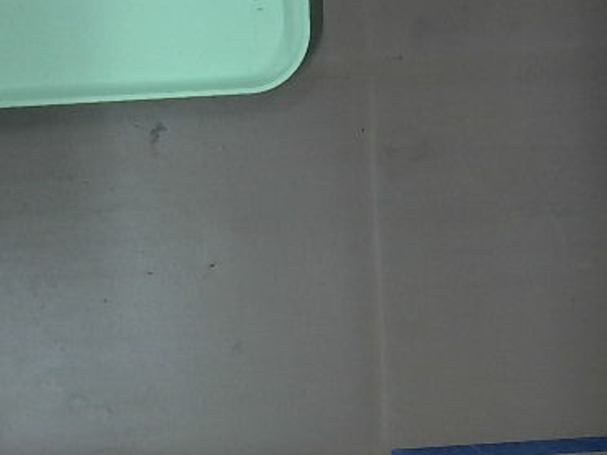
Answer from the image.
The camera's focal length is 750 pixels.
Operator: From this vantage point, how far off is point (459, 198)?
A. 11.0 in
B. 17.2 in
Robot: B
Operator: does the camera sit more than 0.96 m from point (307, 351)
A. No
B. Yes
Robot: A
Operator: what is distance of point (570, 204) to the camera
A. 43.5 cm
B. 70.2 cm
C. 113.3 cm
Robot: A
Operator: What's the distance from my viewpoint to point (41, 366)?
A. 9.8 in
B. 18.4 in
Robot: B
